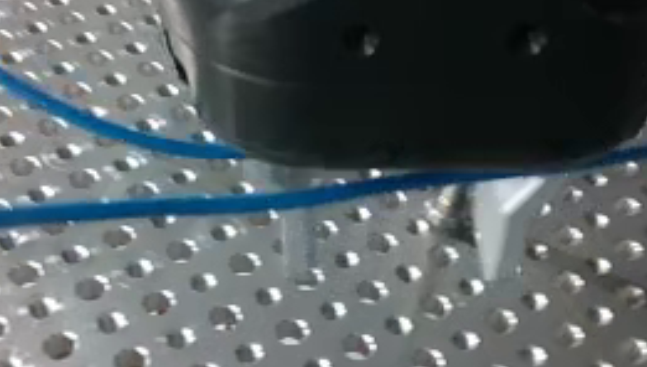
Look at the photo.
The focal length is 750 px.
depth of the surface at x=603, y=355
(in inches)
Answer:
It's roughly 9 in from the lens.
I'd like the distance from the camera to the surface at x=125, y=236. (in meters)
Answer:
That's 0.24 m.
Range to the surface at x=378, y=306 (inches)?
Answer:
I'd say 9 in.
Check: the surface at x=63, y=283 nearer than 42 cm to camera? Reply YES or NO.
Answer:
YES.
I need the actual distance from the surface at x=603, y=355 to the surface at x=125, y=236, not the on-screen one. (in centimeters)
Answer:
Estimated: 15 cm.
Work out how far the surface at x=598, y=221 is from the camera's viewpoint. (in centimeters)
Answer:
The depth is 26 cm.
